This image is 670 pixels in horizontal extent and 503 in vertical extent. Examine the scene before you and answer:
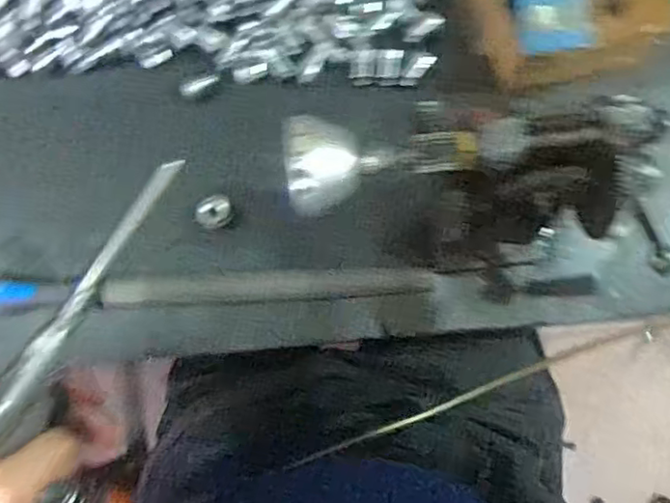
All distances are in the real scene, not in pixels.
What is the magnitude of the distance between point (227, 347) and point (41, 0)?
306 mm

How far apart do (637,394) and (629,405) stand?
23 millimetres

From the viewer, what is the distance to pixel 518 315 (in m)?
0.50

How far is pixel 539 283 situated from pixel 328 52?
24.4 centimetres

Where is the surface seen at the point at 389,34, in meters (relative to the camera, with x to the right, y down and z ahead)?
(0.044, -0.175, 0.513)

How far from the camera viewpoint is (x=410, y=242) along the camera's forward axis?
18.85 inches

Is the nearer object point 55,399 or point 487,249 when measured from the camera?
point 55,399

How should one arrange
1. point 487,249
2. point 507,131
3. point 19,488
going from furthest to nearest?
point 487,249, point 507,131, point 19,488

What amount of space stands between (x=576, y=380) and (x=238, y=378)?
72.8cm

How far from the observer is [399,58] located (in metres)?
0.51

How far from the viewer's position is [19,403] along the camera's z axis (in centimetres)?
27.1

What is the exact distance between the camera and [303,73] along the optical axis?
19.85 inches

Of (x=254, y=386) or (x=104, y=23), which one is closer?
(x=104, y=23)

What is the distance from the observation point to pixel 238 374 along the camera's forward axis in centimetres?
58.5

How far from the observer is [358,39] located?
19.79 inches

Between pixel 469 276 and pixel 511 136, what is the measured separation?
17.1cm

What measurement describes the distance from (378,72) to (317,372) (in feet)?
0.94

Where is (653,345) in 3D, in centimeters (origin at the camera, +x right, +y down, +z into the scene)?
(52.2, 15.5, 105.2)

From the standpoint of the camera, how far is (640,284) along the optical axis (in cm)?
49.4

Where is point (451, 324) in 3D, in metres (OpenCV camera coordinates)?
(0.089, 0.057, 0.488)

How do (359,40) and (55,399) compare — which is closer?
(55,399)

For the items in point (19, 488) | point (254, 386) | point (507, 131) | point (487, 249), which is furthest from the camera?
point (254, 386)

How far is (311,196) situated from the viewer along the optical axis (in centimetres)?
31.2
